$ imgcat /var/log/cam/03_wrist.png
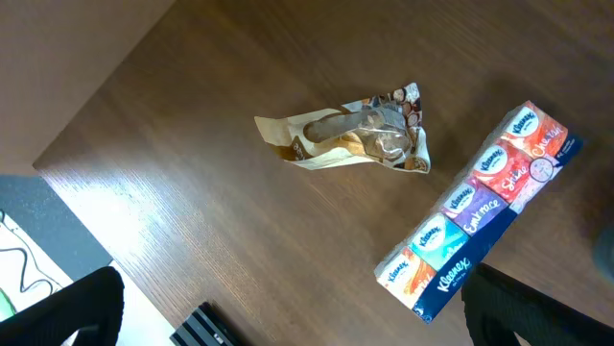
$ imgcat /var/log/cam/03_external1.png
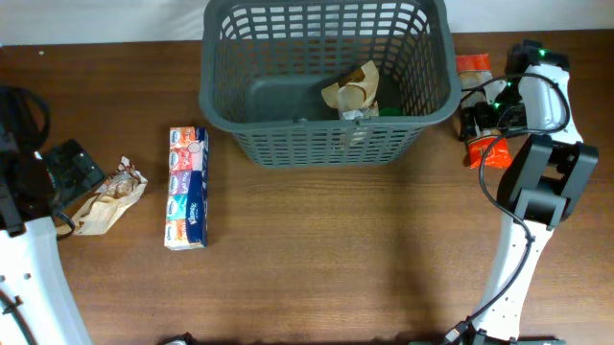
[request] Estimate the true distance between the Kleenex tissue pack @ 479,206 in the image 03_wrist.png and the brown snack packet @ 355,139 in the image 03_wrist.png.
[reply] 6.2 inches.
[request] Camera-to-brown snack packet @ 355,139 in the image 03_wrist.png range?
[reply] 14.8 inches.
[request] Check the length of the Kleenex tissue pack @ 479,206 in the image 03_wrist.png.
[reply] 10.3 inches.
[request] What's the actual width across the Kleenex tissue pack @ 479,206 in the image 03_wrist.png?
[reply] 2.7 inches.
